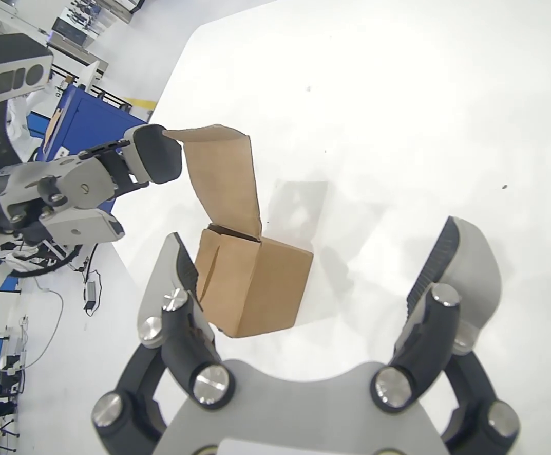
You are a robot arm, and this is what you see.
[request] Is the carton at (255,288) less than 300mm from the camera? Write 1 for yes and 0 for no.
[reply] 1
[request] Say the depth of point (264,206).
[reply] Around 31.7cm.
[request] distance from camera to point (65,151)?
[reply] Approximately 109.1cm.
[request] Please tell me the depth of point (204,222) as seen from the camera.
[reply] The depth is 39.0cm.
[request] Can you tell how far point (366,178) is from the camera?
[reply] It's about 23.6cm away.
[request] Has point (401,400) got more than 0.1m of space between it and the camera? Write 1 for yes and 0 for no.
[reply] 0
